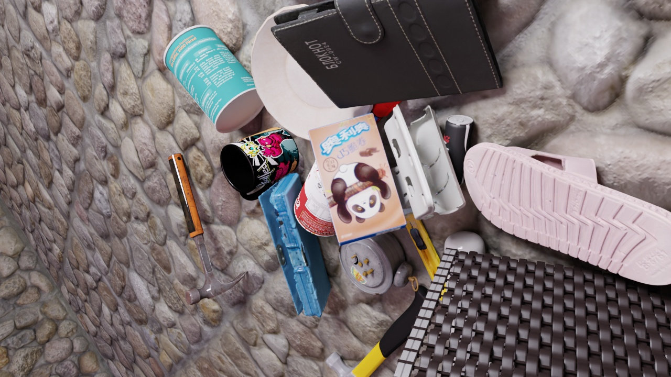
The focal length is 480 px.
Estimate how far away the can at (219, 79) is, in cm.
77.9
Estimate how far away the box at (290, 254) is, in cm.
79.6
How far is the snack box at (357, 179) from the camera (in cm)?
60.8
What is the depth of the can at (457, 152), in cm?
57.7
